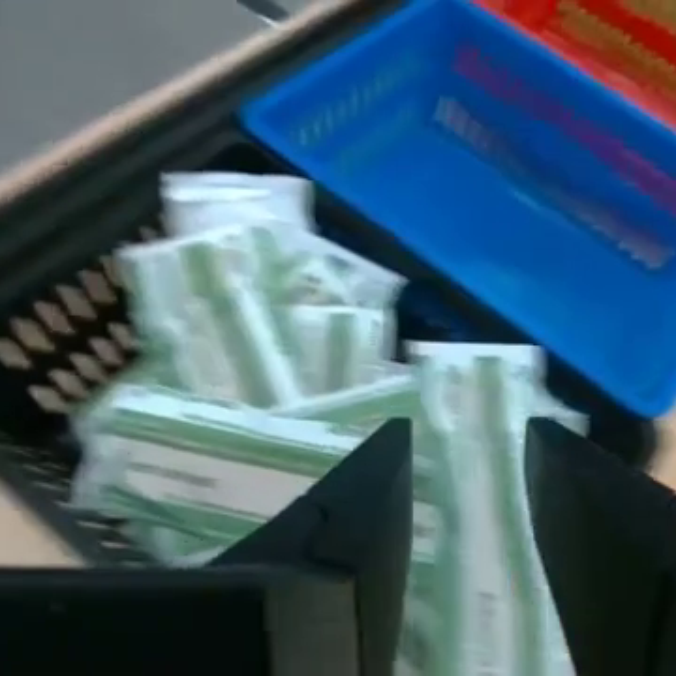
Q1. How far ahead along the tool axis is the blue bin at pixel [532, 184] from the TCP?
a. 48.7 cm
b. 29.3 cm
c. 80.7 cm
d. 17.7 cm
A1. d. 17.7 cm

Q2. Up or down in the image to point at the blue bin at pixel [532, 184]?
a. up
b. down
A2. a. up

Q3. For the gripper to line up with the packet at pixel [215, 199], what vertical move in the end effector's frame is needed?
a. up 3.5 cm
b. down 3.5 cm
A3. a. up 3.5 cm

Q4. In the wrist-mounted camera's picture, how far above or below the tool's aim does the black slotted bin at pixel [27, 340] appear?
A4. Up 0.3 cm.

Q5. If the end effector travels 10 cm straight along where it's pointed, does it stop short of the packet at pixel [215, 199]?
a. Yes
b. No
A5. b. No

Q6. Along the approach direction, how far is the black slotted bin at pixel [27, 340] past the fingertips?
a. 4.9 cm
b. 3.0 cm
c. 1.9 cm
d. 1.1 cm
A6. a. 4.9 cm

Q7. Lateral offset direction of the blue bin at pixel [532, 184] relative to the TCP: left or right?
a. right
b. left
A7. a. right

